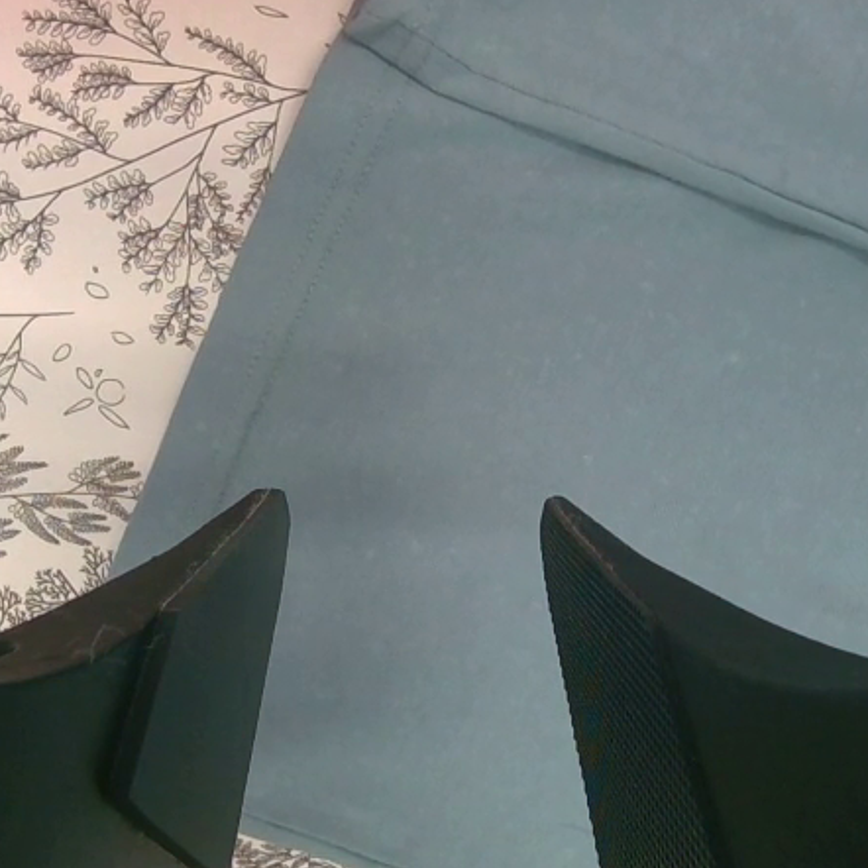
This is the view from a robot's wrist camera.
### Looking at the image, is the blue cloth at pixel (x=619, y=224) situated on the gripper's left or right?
The blue cloth is positioned to the gripper's right.

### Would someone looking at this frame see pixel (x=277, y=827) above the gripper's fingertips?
No.

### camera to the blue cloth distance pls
The blue cloth has a depth from the camera of 8.7 in.

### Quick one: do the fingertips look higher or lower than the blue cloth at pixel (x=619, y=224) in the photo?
The fingertips are lower in the photo.

